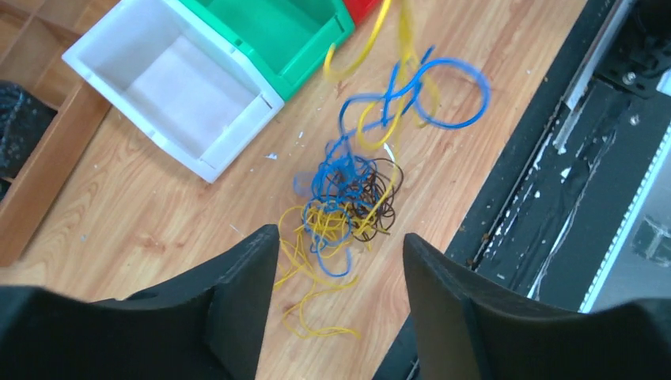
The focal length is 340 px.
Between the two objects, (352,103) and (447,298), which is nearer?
(447,298)

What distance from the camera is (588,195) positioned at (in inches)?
15.40

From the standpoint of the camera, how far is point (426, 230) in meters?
0.388

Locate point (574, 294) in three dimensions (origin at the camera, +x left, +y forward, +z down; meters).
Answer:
(-0.257, 0.374, 0.111)

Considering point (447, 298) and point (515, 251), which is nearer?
point (447, 298)

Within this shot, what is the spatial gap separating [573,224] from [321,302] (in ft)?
0.981

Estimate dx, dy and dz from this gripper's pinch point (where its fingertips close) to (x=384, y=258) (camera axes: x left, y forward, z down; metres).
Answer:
(-0.049, 0.234, 0.054)

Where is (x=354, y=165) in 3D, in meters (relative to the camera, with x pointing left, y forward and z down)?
(-0.014, 0.394, -0.033)

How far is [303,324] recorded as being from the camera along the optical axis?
0.372 metres

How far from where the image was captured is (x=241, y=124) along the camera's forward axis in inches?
14.19

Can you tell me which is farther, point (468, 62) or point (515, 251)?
point (468, 62)

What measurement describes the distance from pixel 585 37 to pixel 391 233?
352mm

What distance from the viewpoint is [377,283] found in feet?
1.244

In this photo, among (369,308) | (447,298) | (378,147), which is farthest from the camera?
(378,147)

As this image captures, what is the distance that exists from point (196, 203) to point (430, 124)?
28.8 centimetres

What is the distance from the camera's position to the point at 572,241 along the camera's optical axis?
0.383m

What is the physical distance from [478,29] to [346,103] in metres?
0.192

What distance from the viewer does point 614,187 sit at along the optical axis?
0.392m

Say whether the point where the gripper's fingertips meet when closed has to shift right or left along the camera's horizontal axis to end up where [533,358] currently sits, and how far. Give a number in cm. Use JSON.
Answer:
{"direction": "right", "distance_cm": 3.0}

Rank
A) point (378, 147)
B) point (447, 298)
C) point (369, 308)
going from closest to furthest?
point (447, 298)
point (369, 308)
point (378, 147)

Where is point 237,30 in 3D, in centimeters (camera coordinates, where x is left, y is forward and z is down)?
(12.9, 42.1, -20.2)

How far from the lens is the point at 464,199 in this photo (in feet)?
1.291

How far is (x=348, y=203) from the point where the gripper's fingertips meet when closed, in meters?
0.220

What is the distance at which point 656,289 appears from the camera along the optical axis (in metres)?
0.375

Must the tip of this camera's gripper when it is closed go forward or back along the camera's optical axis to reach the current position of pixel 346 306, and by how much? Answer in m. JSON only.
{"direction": "forward", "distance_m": 0.226}

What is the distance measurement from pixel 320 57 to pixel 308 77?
2.5cm

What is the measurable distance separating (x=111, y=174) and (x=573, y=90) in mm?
563
